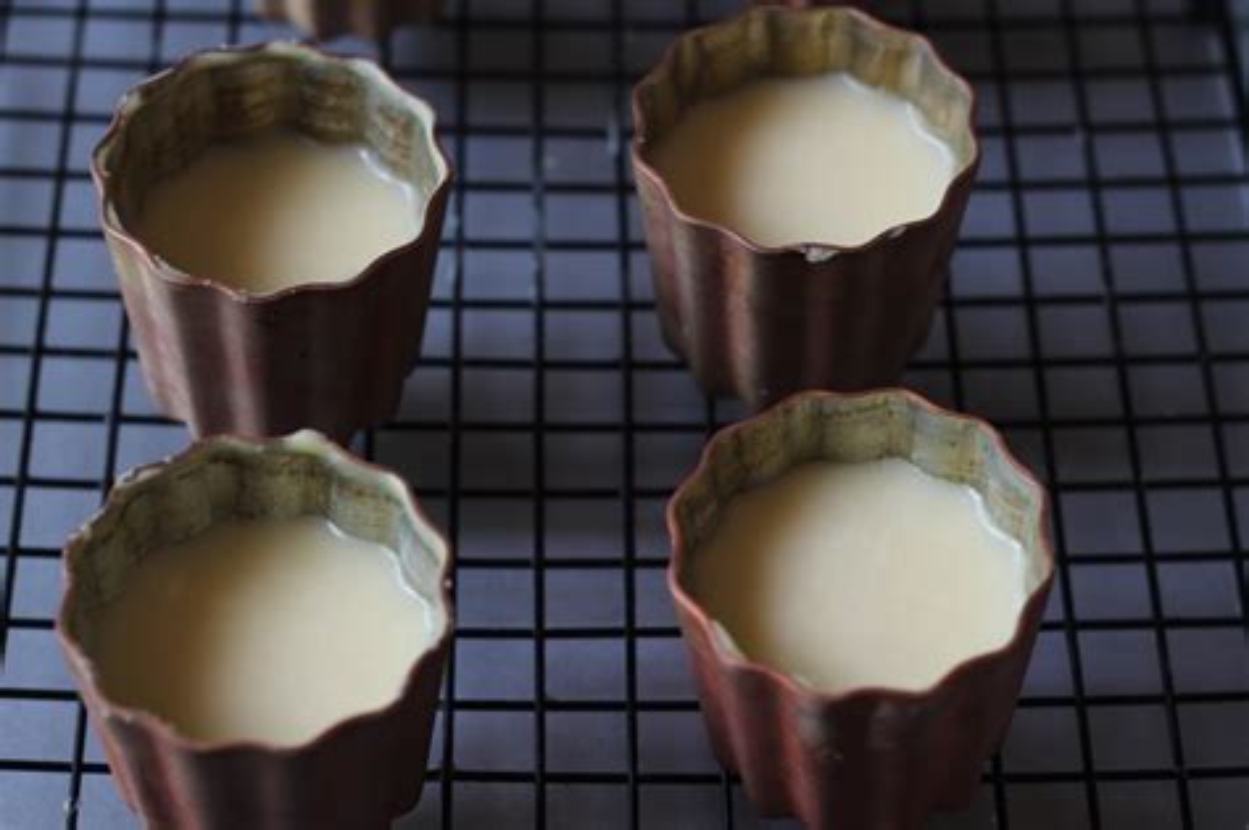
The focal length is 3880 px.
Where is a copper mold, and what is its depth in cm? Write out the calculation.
Location: (299, 322)
Edges: (251, 48), (288, 428)
Size in the image = sqrt((288 - 251)^2 + (428 - 48)^2) = 382 px
Actual size ≈ 5.7 cm
Distance = focal length * actual size / size in the image = 3880 * 5.7 / 382 = 57.9 cm
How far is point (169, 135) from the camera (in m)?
0.595
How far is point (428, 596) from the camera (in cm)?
55.1
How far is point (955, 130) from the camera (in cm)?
59.9
